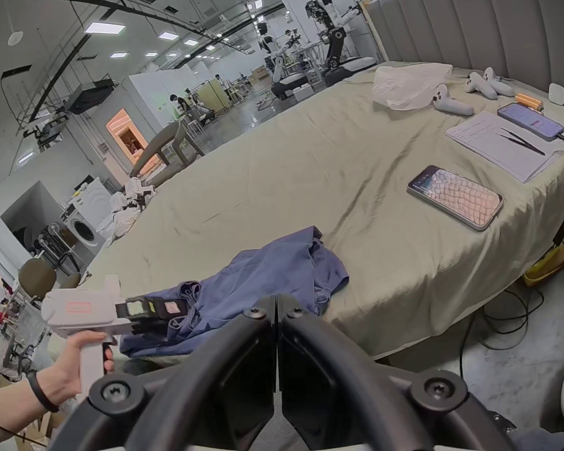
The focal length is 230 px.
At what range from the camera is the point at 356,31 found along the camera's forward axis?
9.134 ft

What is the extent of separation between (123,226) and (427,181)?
4.073 feet

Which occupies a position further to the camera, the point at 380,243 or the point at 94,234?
the point at 94,234

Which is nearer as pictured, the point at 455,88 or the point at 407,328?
the point at 407,328

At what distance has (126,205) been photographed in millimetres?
1233

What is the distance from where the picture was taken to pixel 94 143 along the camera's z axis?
5672 mm

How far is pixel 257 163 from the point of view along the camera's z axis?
2.424 feet

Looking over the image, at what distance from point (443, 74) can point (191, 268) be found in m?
0.864

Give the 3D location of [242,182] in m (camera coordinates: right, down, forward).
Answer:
(-0.121, -0.128, 0.681)

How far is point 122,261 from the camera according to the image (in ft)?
2.438

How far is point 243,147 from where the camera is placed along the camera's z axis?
963mm

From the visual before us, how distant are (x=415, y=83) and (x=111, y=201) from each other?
65.85 inches

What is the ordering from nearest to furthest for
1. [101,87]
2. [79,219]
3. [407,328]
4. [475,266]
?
[475,266]
[407,328]
[79,219]
[101,87]

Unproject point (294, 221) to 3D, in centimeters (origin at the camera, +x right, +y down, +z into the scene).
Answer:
(2.4, -0.7, 43.3)

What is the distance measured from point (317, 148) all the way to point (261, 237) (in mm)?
316

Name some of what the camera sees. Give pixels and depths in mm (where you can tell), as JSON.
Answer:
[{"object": "shirt", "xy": [269, 272]}, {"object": "phone", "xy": [454, 197], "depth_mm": 275}]

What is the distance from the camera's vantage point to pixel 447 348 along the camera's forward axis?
49.2 centimetres

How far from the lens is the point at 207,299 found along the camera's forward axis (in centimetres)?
35.7
